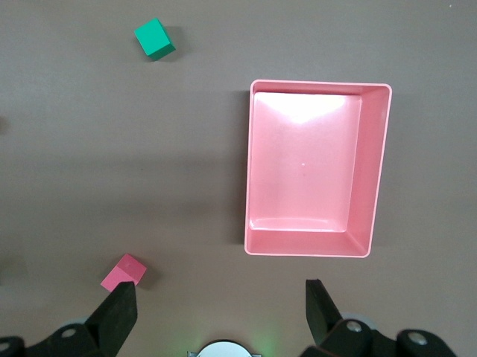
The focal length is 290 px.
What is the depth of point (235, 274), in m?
0.674
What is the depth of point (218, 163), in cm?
61.7
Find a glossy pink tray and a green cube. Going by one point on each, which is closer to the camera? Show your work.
Glossy pink tray: pixel (317, 134), depth ≈ 60.0 cm
Green cube: pixel (153, 37), depth ≈ 51.5 cm
Comparison: 51.5 < 60.0
Answer: green cube
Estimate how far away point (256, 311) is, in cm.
69.5
